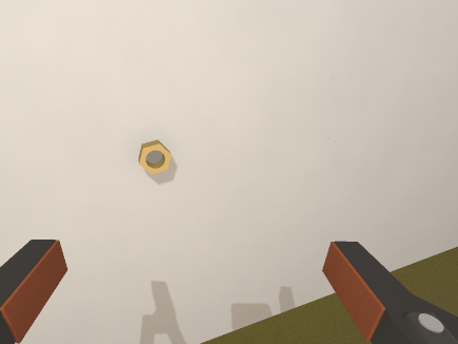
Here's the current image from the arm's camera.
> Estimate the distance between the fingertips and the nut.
about 9.4 cm
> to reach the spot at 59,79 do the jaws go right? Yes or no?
no
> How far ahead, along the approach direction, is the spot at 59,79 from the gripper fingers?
about 8.0 cm
